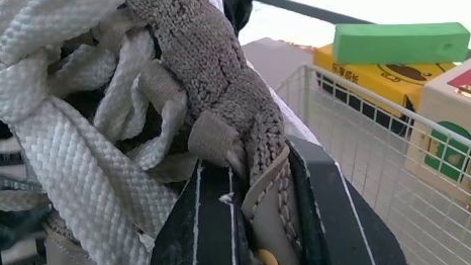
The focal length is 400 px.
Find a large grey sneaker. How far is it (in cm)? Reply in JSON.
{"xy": [195, 83], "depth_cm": 8.6}
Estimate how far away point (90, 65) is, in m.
0.092
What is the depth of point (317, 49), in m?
0.626
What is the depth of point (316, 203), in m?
0.066
